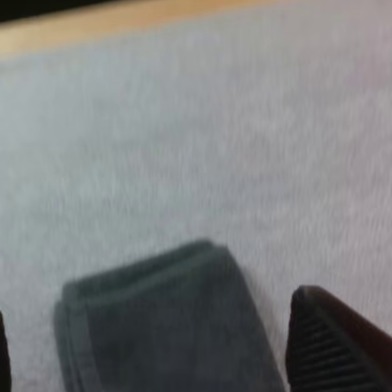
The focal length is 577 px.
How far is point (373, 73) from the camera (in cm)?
55.7
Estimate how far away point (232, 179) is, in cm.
52.4
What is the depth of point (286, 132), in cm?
54.0
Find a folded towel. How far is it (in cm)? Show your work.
Location: (168, 336)
Edges: (67, 388), (262, 325)
Size in the image = sqrt((262 - 67)^2 + (388 - 325)^2) = 205 px
Actual size: about 15.5 cm
Depth = focal length * actual size / size in the image = 577 * 15.5 / 205 = 43.6 cm
